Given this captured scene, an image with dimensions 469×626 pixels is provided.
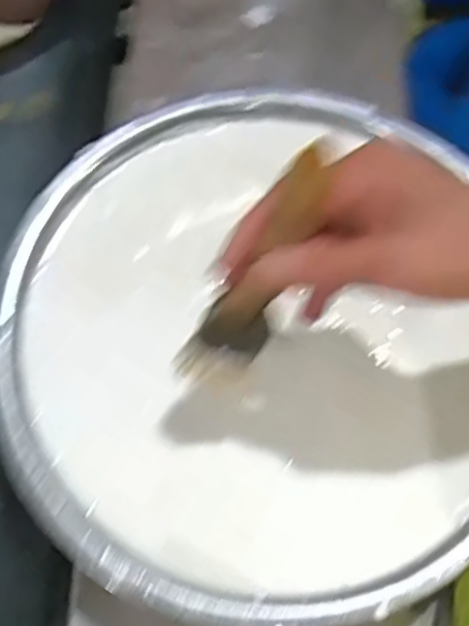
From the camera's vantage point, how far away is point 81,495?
14.88 inches

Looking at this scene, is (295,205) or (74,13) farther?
(74,13)

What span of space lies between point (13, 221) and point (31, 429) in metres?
0.24

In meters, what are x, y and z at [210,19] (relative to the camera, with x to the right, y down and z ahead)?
(-0.023, -0.274, 0.635)

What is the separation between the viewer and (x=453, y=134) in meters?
1.68

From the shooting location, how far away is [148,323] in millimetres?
422

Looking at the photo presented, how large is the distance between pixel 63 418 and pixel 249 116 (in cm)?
23.2

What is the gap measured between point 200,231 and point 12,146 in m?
0.26

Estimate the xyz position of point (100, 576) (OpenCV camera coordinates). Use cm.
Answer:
(-7.2, 14.0, 36.0)

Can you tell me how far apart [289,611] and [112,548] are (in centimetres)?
9.9

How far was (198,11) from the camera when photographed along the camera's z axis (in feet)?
2.09

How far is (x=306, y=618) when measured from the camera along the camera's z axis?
353 mm

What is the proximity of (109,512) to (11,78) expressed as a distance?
0.40 meters

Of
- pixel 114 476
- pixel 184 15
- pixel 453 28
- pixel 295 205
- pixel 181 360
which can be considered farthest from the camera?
pixel 453 28

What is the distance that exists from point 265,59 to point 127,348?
1.129 ft

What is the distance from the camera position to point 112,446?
1.280 feet

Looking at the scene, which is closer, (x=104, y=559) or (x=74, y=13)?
(x=104, y=559)

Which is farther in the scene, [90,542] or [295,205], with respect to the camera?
[90,542]

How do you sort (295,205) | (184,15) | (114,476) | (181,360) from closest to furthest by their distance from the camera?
(295,205)
(181,360)
(114,476)
(184,15)

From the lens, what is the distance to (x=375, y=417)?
1.280ft

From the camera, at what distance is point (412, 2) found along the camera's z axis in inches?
46.87

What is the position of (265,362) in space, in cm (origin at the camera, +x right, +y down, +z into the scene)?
(1.7, 2.9, 39.4)

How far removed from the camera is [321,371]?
0.39 meters
